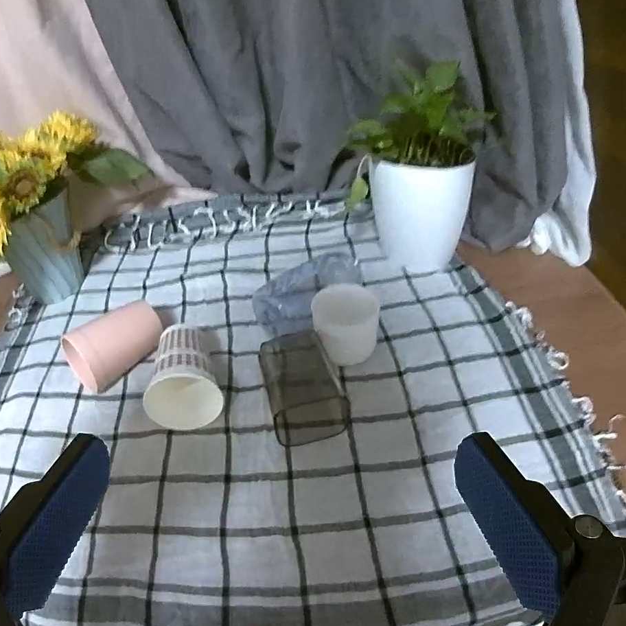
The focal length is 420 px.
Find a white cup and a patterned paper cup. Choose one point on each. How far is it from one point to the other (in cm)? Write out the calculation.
White cup: at (346, 322), depth ≈ 39.4 cm
Patterned paper cup: at (184, 384), depth ≈ 36.1 cm
Difference in the image plane ≈ 15.6 cm
Depth difference = 39.4 - 36.1 = 3.3 cm
Distance = sqrt(difference in the image plane^2 + depth difference^2) = sqrt(15.6^2 + 3.3^2) = 15.9 cm
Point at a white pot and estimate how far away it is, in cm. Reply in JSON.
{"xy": [421, 208], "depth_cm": 47.0}
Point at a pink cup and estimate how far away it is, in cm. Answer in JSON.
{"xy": [112, 343], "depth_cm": 41.9}
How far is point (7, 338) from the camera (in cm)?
53.3
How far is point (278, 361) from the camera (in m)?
0.383
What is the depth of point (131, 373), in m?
0.451
